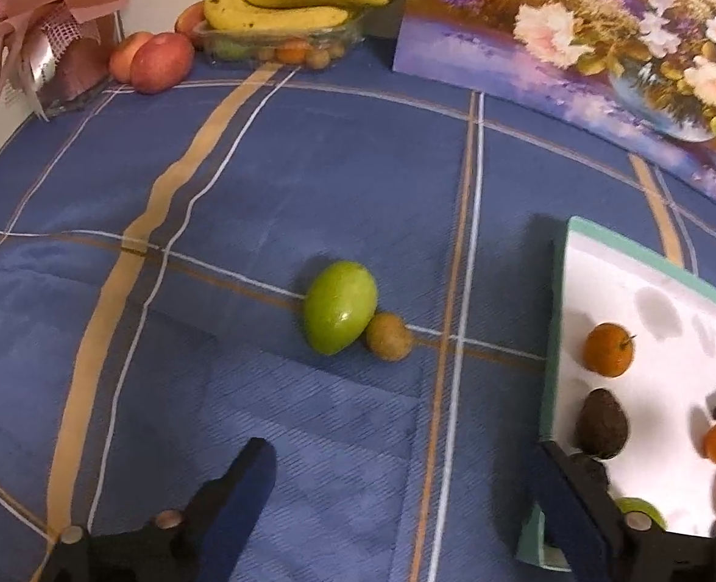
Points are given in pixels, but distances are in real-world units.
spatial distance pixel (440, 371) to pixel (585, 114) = 342 mm
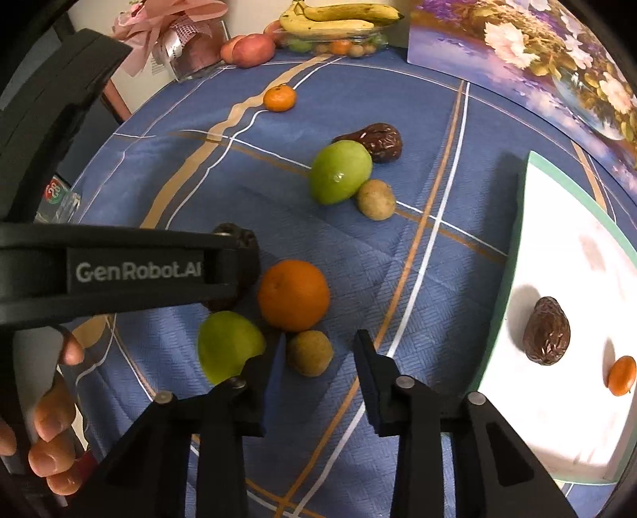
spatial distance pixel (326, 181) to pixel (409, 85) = 213 mm
